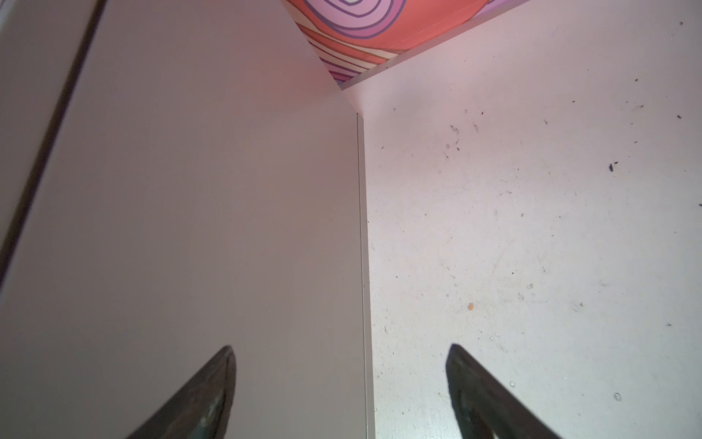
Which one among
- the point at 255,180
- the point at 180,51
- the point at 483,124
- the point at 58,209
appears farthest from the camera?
the point at 483,124

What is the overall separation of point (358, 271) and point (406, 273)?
6.6 centimetres

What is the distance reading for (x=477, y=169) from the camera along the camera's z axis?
32.5 cm

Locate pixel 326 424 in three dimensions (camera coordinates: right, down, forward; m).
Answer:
(-0.009, 0.189, 0.241)

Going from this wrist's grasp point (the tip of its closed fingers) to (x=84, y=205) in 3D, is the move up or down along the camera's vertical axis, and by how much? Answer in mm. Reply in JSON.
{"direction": "up", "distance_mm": 56}

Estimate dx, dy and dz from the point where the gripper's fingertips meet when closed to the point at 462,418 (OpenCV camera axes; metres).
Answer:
(0.043, 0.012, -0.012)

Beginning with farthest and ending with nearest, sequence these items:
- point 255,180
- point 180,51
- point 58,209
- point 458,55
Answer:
point 458,55 → point 255,180 → point 180,51 → point 58,209

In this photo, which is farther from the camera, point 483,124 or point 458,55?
point 458,55

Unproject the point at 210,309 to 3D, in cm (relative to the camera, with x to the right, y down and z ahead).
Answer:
(-7.8, 5.3, 15.3)

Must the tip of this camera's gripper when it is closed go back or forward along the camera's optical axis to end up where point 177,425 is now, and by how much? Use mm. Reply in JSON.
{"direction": "back", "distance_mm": 33}

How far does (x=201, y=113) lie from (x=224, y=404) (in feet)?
0.525

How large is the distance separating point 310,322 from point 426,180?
244 mm

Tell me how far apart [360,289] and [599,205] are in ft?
0.903

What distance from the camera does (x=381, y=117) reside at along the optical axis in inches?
16.75

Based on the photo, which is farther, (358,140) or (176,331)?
(358,140)

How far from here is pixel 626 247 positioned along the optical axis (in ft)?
0.784

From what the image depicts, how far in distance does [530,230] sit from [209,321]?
0.330m

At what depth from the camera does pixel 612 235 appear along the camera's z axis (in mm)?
246

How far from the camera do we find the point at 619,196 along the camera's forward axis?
25.0 centimetres

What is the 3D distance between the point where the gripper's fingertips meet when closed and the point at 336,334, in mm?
197

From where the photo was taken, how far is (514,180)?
11.85 inches

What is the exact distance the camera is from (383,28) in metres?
0.423

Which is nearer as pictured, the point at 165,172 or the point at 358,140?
the point at 165,172

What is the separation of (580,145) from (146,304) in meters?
0.418

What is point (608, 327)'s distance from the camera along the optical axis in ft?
0.760

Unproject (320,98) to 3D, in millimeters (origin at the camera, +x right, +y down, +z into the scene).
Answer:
(-21, -148, 323)

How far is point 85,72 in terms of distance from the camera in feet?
0.378
